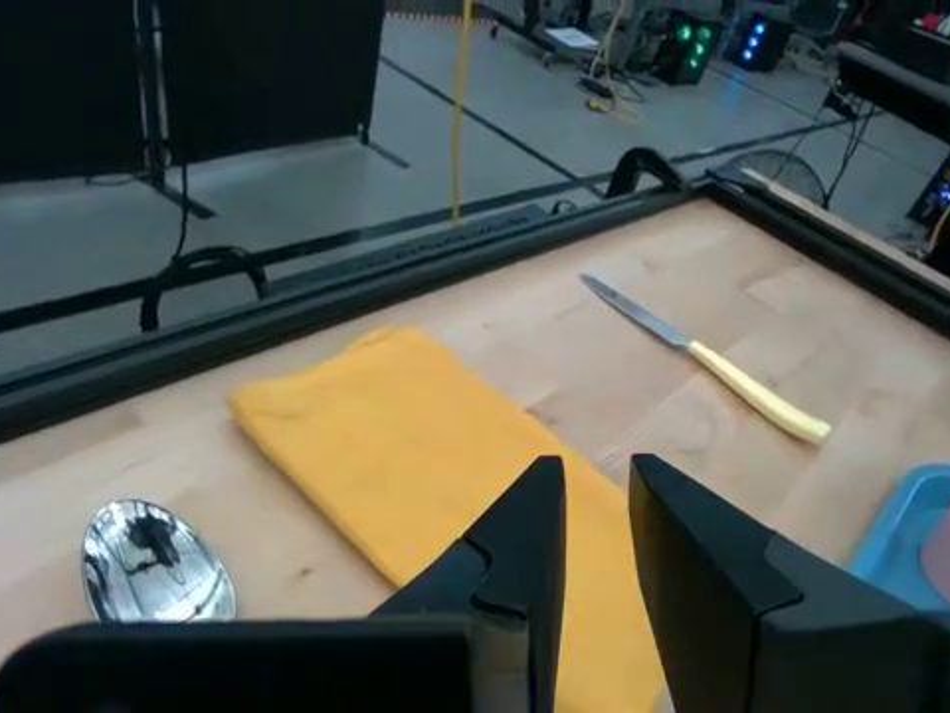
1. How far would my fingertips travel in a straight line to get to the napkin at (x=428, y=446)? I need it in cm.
22.5 cm
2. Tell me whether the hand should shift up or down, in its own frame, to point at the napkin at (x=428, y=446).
down
